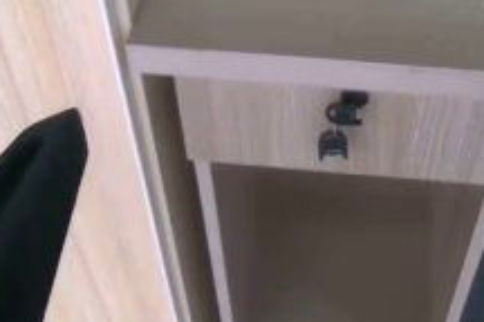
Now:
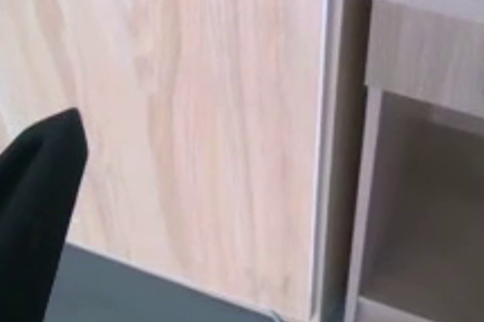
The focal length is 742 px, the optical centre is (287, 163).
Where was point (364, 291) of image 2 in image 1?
out of view
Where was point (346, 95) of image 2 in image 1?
[170, 171]
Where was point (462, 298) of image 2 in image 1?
out of view
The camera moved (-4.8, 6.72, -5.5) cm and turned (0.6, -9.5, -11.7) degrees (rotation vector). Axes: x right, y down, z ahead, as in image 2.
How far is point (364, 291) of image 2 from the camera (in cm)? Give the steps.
In image 1: out of view, so can't triangulate
Estimated depth: about 94.3 cm
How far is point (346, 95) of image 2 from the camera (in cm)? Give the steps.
In image 1: (170, 171)
Lens distortion: small
With the camera's turn undone = (170, 171) rotated by (-0.6, 9.5, 11.7) degrees = (293, 167)
Shift in y = 167 - 95 = 72 px
Pixels from centre = 167 - 163 = 4 px
Depth = (focal length * move down - pixels from centre * move ahead) / shift = (742 * 6.72 - 4 * (-5.5)) / 72 = (4986.24 - (-22)) / 72 = 5008.24 / 72 = 69.6 cm
